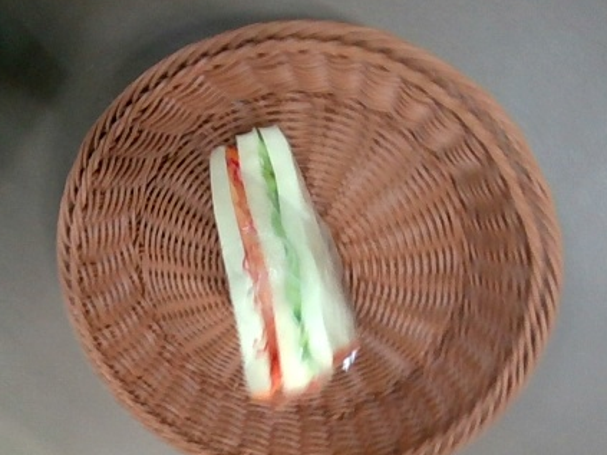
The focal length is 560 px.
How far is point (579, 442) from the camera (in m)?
0.39
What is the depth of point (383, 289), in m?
0.36
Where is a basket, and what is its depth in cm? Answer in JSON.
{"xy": [461, 125], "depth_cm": 29.3}
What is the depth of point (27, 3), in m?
0.35
